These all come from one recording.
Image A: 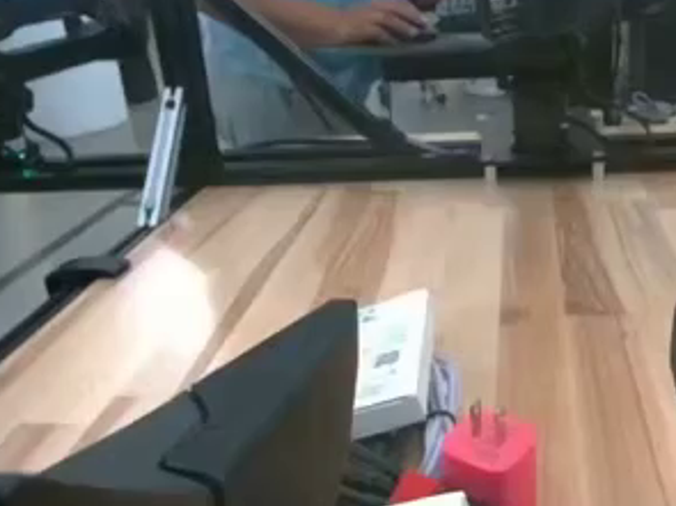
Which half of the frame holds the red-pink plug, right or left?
right
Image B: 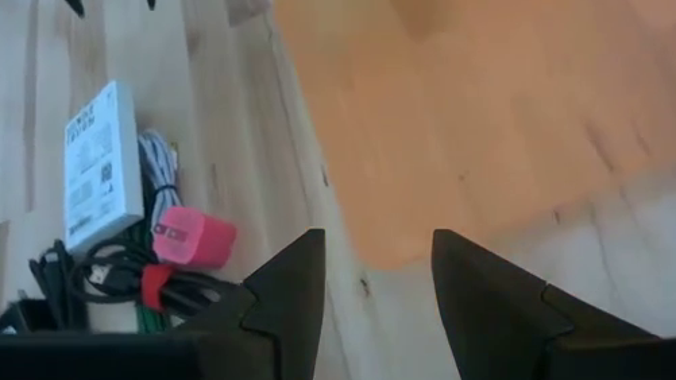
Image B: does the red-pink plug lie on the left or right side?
left
